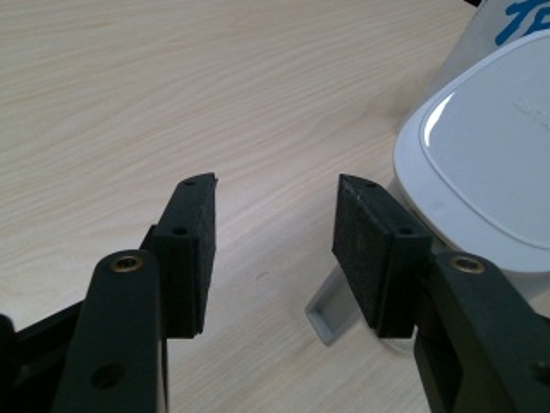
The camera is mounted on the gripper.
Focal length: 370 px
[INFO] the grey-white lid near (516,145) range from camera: 13.5 cm
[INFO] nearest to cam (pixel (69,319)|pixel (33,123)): pixel (69,319)
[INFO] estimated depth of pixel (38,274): 20.2 cm
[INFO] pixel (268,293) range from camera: 22.0 cm
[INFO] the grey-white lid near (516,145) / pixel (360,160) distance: 16.7 cm
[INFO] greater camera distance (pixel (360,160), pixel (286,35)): pixel (286,35)
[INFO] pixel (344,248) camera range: 10.8 cm
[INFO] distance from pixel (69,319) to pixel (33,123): 25.9 cm
